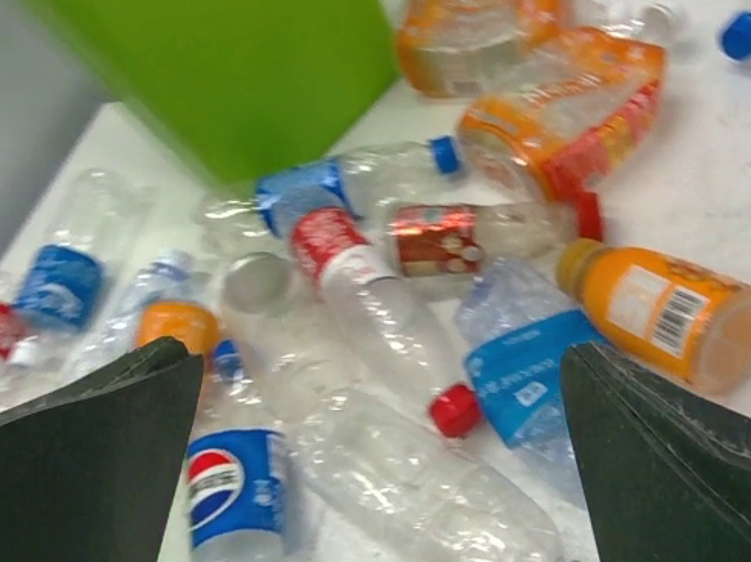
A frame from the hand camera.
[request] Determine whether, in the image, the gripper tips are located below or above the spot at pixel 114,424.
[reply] above
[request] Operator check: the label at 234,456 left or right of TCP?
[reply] left
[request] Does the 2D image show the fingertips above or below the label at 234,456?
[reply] above
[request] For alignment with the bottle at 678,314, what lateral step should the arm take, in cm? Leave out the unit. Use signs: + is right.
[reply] 15.3
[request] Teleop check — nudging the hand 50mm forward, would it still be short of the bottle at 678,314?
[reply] yes
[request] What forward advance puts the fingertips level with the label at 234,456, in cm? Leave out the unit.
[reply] 10.3
